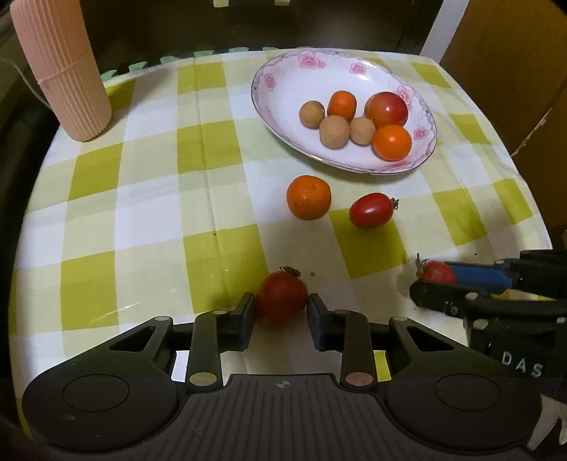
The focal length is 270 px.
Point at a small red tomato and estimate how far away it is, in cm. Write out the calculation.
Position in the image: (372, 210)
Edge pixels: (365, 228), (380, 192)
Span in the image = √((380 - 365)² + (228 - 192)²) = 39 px
Real span ≈ 2.9 cm
Distance = focal length × real span / span in the image = 270 × 2.9 / 39 = 20.1 cm
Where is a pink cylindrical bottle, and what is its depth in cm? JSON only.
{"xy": [77, 104], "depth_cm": 16.1}
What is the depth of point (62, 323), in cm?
14.0
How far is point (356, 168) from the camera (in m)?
0.18
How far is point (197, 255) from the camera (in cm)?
17.9
